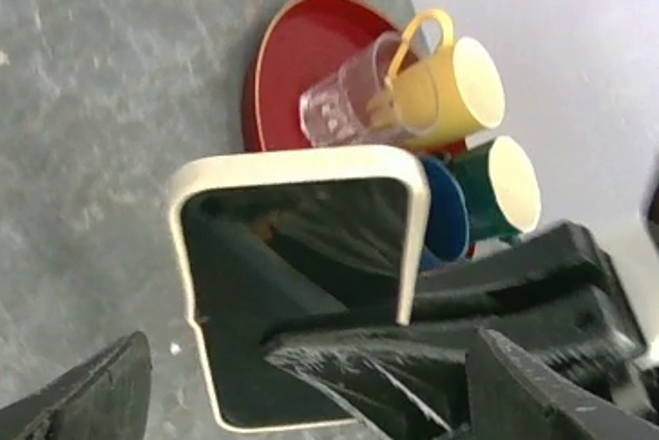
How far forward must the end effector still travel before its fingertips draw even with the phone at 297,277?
6.2 centimeters
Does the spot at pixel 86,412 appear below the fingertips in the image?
yep
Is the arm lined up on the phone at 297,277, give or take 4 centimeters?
nope
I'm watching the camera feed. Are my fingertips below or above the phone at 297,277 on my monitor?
below
